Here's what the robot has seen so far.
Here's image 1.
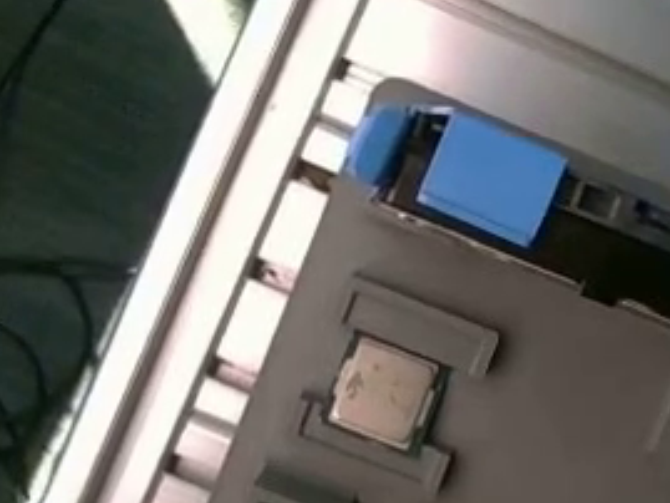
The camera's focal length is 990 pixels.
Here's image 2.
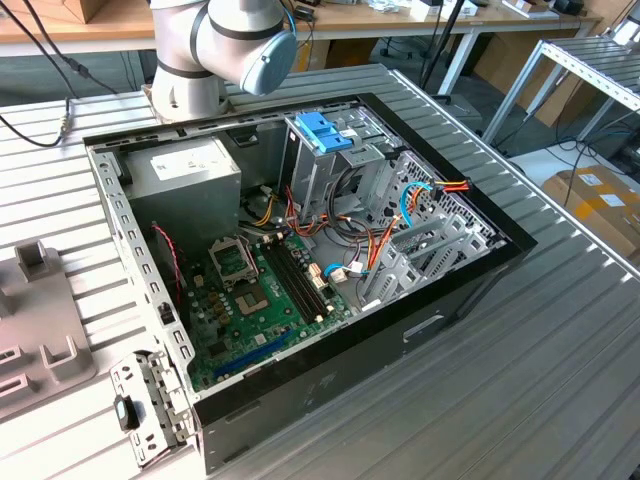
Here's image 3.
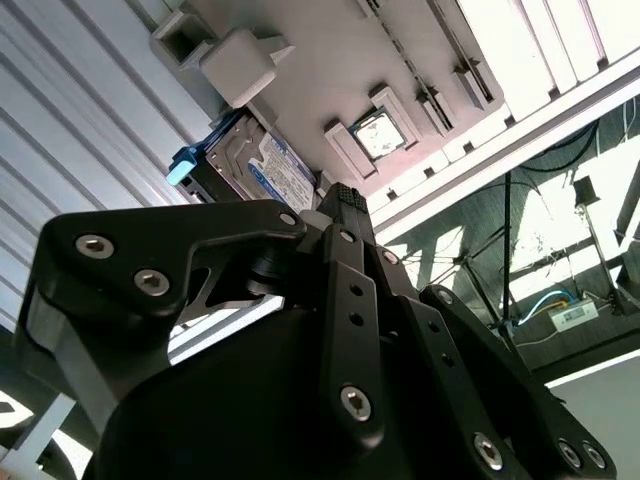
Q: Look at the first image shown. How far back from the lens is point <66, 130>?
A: 1.248 m.
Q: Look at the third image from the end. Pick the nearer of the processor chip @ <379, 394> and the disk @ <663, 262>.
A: The disk.
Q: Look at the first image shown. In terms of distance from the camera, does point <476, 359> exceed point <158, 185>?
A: No.
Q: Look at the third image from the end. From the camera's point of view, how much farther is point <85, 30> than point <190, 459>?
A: 0.851 m.
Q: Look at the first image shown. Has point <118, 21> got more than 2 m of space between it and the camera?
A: No.
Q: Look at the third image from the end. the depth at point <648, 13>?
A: 0.347 m.
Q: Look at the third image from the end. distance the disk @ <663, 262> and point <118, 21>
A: 1.113 m.
